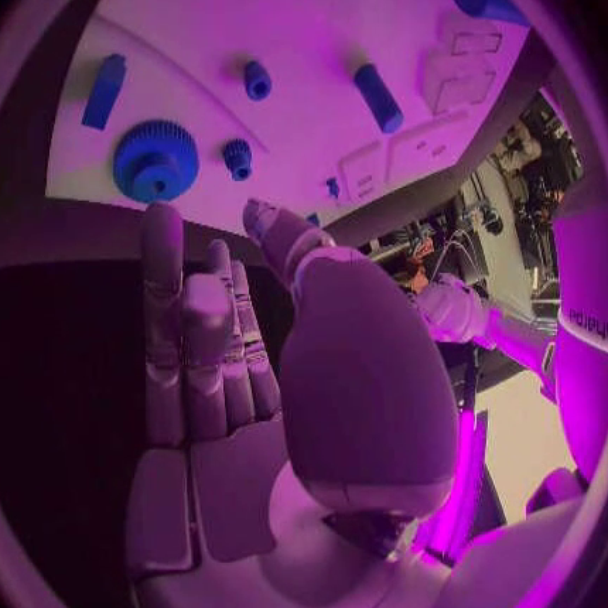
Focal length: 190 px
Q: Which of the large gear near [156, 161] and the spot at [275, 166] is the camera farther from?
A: spot at [275, 166]
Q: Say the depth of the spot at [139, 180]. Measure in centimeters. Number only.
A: 8.1
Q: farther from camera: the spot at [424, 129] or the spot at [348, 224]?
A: spot at [348, 224]
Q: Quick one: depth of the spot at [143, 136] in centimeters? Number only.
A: 6.9
